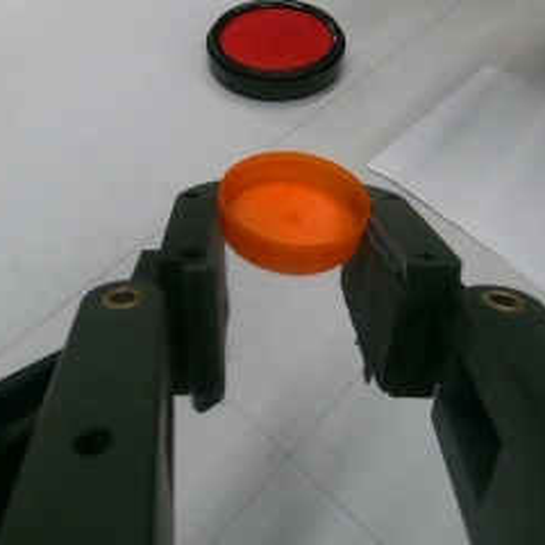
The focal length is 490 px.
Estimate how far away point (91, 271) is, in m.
0.183
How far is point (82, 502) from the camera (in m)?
0.045
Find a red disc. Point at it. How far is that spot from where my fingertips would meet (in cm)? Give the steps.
Where the fingertips would meet: at (273, 251), depth ≈ 10.8 cm
Red disc: at (278, 39), depth ≈ 24.4 cm
Ahead = object depth - fingertip depth = 24.4 - 10.8 = 13.6 cm
Right of the fingertips ≈ 0.8 cm
Down from the fingertips ≈ -11.1 cm
Distance = sqrt(ahead^2 + right^2 + down^2) = sqrt(13.6^2 + 0.8^2 + (-11.1)^2) = 17.6 cm
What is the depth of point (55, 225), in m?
0.195
